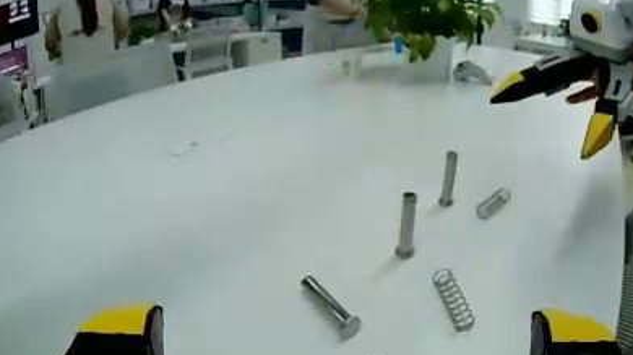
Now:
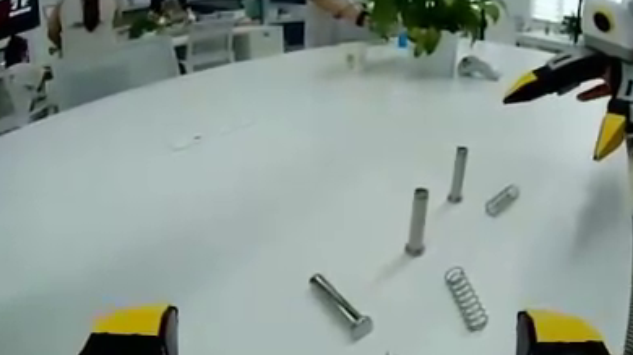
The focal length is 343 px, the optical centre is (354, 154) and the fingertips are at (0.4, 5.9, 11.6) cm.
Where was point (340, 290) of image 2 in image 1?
[331, 291]
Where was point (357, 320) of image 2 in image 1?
[346, 320]
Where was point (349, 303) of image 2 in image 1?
[339, 304]
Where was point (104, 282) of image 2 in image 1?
[98, 286]
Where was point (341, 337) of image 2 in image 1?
[331, 338]
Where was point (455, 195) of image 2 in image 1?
[446, 198]
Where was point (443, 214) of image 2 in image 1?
[434, 217]
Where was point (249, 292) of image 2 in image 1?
[240, 295]
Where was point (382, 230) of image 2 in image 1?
[372, 234]
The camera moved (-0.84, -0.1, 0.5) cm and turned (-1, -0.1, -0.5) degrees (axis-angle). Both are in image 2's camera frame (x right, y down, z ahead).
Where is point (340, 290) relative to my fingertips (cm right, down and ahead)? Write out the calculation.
In image 1: (331, 291)
Lens distortion: too large to triangulate
Depth by eye: about 23.6 cm
Right of the camera: about -1.0 cm
Down from the camera: about 10.0 cm
From the fingertips = (right, down, depth) - fingertips = (-1.0, 10.0, 23.6) - (0.4, 5.9, 11.6) = (-1.4, 4.1, 12.0) cm
Between the fingers? no
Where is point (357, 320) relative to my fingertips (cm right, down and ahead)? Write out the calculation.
In image 1: (346, 320)
Lens distortion: too large to triangulate
Depth by eye: about 19.9 cm
Right of the camera: about 0.2 cm
Down from the camera: about 10.5 cm
From the fingertips = (right, down, depth) - fingertips = (0.2, 10.5, 19.9) - (0.4, 5.9, 11.6) = (-0.2, 4.6, 8.3) cm
Between the fingers? no
